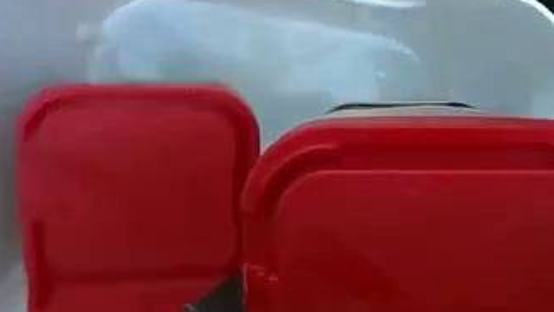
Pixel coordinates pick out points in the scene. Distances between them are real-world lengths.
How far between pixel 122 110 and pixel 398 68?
0.122 m

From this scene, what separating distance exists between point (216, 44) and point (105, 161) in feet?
0.299

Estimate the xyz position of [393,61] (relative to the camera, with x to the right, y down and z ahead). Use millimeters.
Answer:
(46, -37, 212)

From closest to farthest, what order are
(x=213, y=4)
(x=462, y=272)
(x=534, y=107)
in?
(x=462, y=272), (x=534, y=107), (x=213, y=4)

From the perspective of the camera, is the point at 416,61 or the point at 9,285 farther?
the point at 416,61

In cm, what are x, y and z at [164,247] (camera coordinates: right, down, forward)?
(-2.5, 2.1, 13.0)

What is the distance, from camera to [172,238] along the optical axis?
0.425ft

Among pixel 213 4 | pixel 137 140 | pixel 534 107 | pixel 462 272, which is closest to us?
pixel 462 272

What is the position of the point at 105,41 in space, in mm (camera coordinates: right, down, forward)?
(-57, -39, 201)

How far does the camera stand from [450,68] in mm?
199

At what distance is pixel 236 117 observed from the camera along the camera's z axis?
0.414 ft

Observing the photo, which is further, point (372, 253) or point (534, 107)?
point (534, 107)

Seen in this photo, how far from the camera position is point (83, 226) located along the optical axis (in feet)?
0.421

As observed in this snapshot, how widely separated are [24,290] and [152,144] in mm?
51

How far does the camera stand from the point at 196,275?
13.2 cm

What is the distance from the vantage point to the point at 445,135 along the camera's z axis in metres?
0.065

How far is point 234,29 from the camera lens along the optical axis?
0.205 metres

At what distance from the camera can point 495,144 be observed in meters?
0.064

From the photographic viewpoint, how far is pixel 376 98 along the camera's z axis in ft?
0.704

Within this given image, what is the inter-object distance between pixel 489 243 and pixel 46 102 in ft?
0.320

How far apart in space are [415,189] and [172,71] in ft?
0.506

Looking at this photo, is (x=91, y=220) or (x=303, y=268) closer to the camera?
(x=303, y=268)
